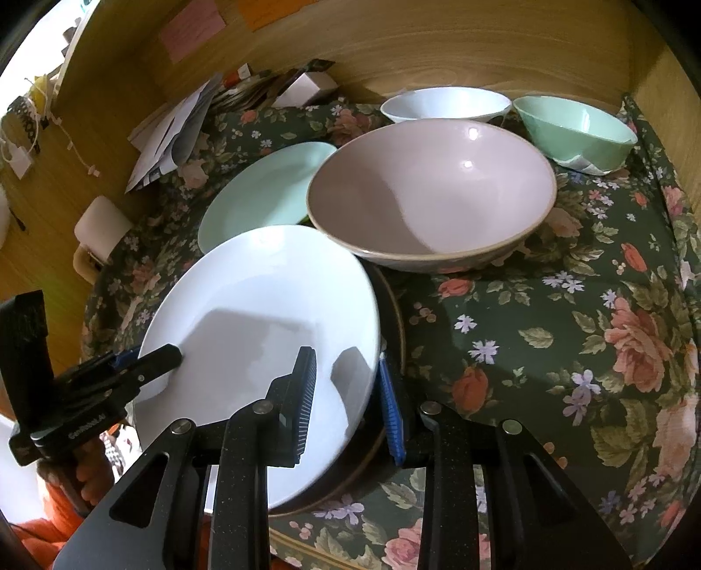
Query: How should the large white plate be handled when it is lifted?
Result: It should be gripped firmly but gently by the rim and kept steady so that it does not slip or strike the other dishes.
Query: Order the surface at (186, 222) and the pink bowl @ (430, 193) by distance to the camera: which is closest?
Result: the pink bowl @ (430, 193)
Query: Where along the depth axis is the dark plate @ (392, 316), counting from the camera (cm)? No need to be exact. Say it as you would aloud.
Result: fourteen centimetres
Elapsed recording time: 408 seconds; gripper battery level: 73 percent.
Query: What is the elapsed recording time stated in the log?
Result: The elapsed recording time is 408 seconds.
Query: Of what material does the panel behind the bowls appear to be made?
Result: Wood or wood veneer
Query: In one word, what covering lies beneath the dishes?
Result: Tablecloth
Query: Which is the far one, the surface at (431, 434) or the surface at (169, 294)?
Result: the surface at (169, 294)
Query: I'd like to know which is nearer the camera: the surface at (497, 129) or the white bowl @ (445, 105).
Result: the surface at (497, 129)
